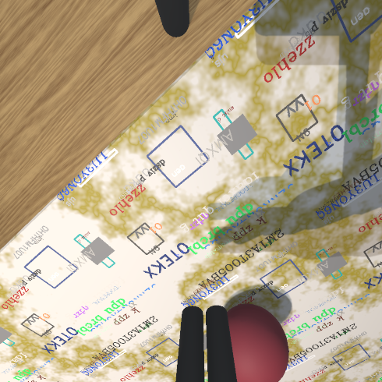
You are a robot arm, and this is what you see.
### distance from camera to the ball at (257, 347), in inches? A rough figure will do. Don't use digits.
Six inches.

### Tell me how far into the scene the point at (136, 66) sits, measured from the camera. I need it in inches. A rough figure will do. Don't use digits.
Thirty inches.

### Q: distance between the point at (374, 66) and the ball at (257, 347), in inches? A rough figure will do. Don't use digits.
Nine inches.

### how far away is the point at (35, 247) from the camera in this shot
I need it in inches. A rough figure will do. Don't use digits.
Eight inches.

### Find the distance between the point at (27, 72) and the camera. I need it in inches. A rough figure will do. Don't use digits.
Thirty inches.

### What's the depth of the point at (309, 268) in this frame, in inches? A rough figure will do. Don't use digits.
Eight inches.

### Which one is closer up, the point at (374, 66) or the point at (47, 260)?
The point at (374, 66).

